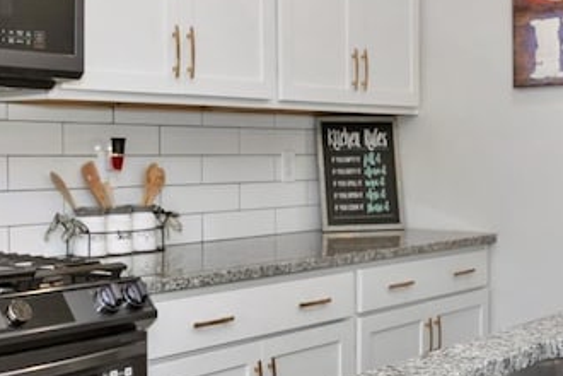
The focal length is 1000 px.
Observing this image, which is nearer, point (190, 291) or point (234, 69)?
point (190, 291)

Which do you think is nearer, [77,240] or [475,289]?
[77,240]

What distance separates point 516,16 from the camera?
364 cm

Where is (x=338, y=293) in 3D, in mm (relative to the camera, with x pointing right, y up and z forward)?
(175, -321, 3049)

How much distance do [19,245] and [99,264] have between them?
21.0 inches

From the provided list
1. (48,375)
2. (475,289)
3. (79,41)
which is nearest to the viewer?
(48,375)

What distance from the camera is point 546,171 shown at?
360cm

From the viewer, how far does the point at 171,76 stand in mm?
2884

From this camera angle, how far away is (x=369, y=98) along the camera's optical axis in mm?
3668

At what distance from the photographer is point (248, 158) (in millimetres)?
3614

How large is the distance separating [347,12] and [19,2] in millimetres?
1425

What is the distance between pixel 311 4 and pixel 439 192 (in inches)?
37.9

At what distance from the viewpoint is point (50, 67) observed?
2.48 metres

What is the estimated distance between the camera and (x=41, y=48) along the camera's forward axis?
2.47m

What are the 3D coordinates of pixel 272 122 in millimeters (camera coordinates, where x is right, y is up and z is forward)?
(-34, 243, 3714)

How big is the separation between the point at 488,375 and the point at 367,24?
2.39 metres

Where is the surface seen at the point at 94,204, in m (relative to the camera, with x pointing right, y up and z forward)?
(-0.57, -0.05, 3.07)

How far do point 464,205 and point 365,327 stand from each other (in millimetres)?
871

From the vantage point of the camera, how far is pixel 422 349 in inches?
135

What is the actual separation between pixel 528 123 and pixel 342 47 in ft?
2.45

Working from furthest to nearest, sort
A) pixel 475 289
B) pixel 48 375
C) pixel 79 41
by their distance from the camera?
1. pixel 475 289
2. pixel 79 41
3. pixel 48 375

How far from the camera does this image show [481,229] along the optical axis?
3.78 metres

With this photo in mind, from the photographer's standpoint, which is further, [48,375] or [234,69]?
[234,69]
